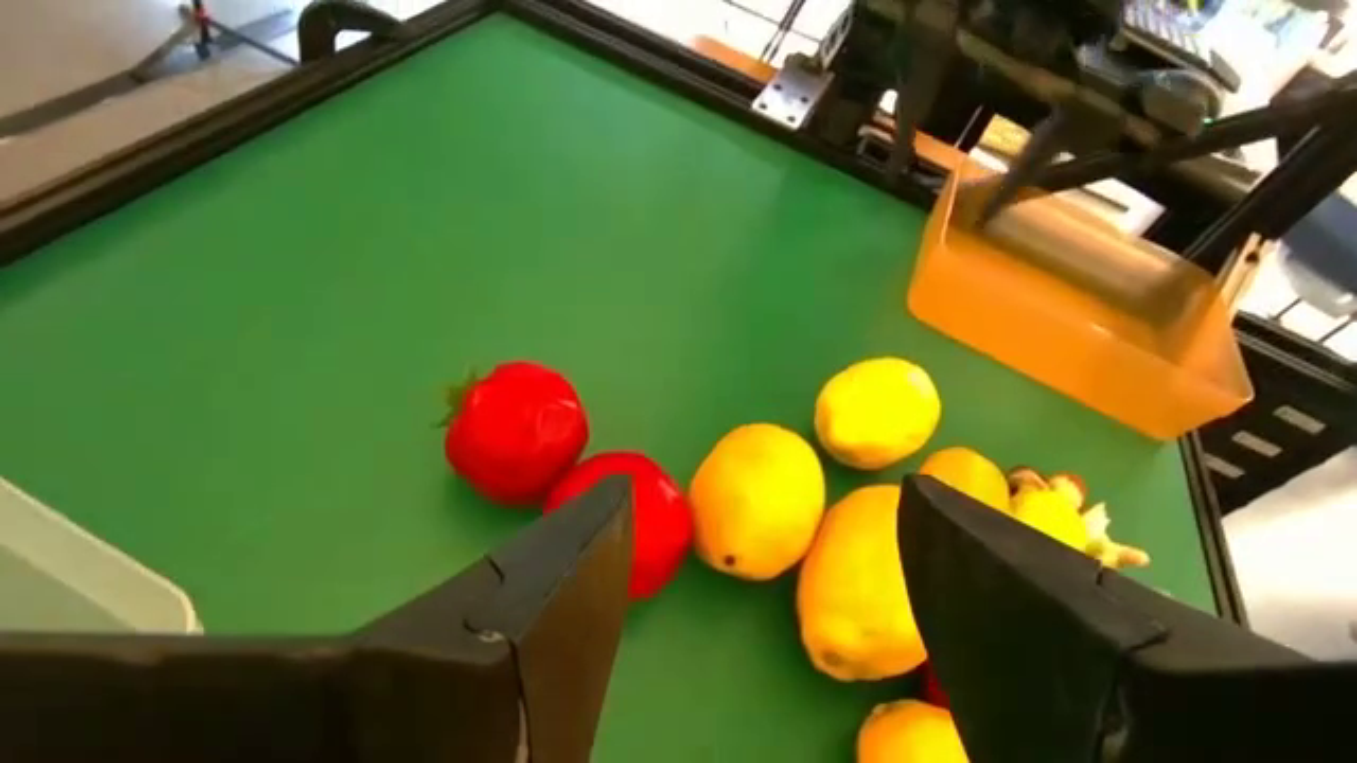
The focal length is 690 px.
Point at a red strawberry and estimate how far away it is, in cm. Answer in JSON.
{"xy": [516, 437], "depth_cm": 30.9}
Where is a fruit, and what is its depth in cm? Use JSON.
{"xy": [878, 405], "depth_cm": 39.1}
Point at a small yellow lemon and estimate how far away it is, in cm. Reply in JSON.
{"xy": [963, 469], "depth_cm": 38.3}
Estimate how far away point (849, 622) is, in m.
0.301
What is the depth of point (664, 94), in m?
0.657
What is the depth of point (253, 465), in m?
0.319
